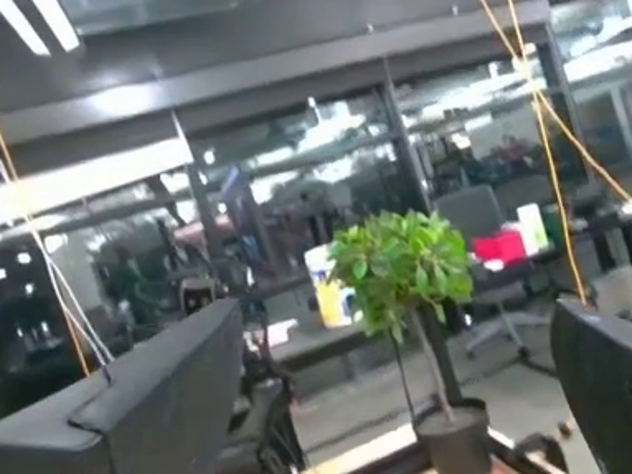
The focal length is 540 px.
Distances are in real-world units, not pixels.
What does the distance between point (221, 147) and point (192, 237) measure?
642 mm

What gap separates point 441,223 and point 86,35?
10.912 ft

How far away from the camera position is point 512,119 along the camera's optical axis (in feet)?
13.39

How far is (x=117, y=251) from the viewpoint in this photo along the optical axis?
360.6 centimetres

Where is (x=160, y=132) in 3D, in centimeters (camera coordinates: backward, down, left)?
(-358.5, -68.4, 100.9)

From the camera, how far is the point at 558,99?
4138mm

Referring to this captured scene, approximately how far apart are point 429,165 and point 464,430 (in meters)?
3.38

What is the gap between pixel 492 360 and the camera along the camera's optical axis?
358.7 cm

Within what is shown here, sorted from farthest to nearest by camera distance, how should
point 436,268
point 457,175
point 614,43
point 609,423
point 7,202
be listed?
point 614,43 → point 457,175 → point 7,202 → point 436,268 → point 609,423

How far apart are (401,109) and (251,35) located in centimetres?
118.6

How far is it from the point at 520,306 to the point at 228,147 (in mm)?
2469

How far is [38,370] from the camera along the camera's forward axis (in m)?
3.50

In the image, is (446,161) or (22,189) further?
(446,161)

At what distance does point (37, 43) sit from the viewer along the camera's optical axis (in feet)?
7.70

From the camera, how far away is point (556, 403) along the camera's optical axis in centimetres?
270.3

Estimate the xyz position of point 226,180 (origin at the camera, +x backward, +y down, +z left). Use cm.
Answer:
(-375.2, -38.9, 60.5)

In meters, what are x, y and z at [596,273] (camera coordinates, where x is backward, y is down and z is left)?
(-4.176, 0.294, -2.272)

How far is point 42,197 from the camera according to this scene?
3.44 metres

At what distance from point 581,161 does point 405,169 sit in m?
1.44

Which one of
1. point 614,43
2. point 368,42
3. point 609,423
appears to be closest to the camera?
point 609,423

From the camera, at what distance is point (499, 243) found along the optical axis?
8.563 feet

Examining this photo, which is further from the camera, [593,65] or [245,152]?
[593,65]

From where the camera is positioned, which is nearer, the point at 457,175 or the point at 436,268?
the point at 436,268
